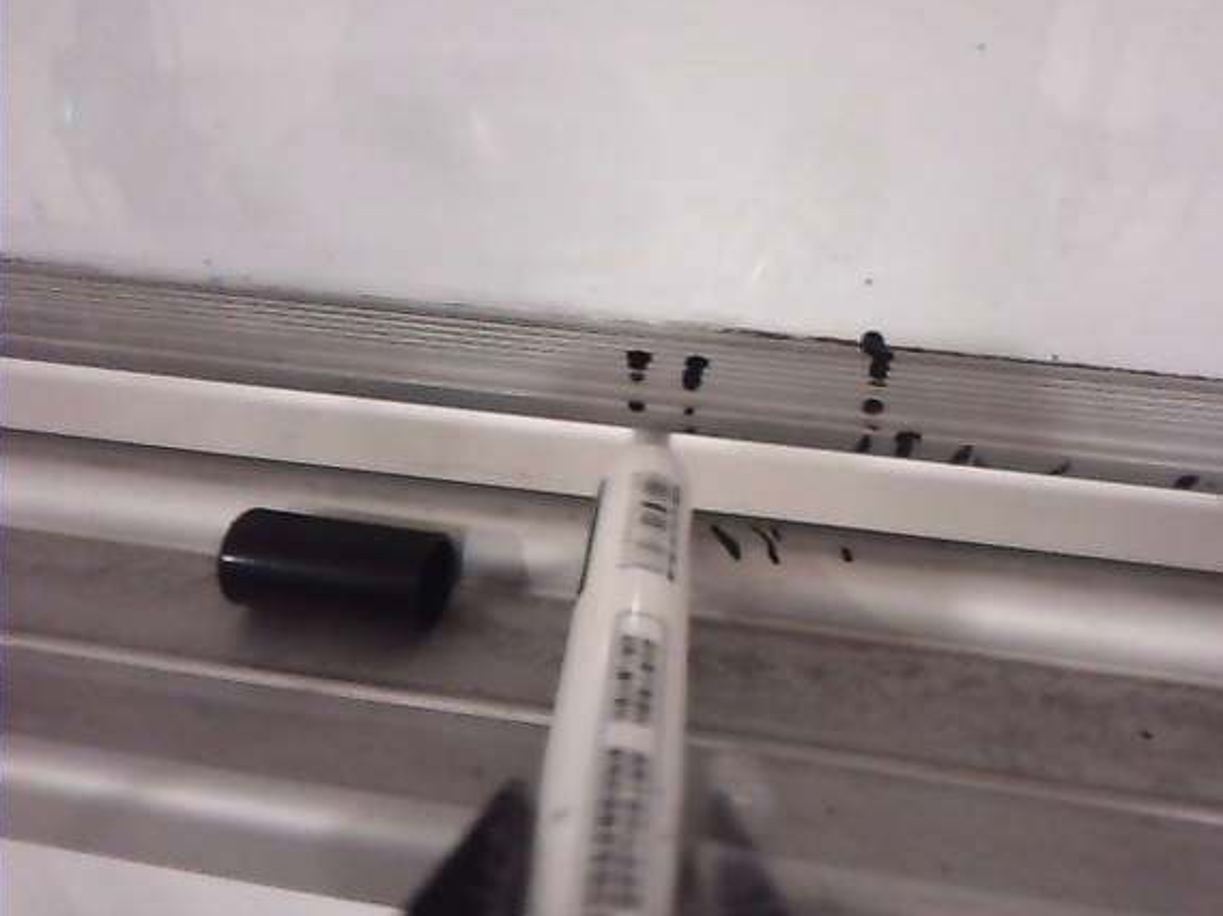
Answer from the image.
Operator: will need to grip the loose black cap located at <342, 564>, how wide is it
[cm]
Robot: 1.5cm
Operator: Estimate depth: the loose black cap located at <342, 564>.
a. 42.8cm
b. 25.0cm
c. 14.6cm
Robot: c
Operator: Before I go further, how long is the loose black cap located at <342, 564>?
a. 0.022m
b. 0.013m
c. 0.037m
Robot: c
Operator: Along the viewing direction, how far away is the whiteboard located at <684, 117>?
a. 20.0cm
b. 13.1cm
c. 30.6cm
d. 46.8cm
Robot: b
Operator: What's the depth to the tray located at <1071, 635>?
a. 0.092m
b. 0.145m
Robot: b
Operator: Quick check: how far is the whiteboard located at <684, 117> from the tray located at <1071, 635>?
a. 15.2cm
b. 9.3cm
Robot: b
